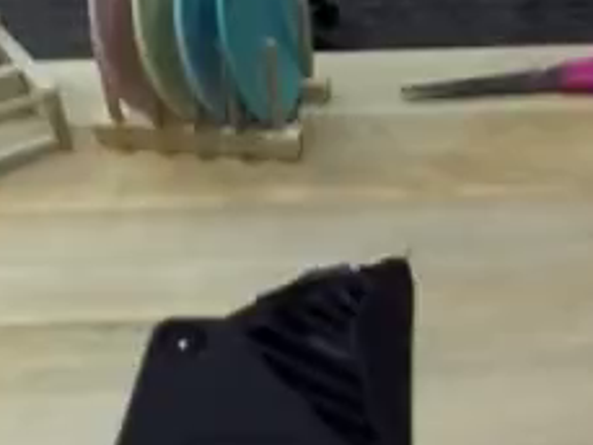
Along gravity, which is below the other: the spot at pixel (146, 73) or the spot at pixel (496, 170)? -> the spot at pixel (496, 170)
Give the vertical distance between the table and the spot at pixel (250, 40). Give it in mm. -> 73 mm
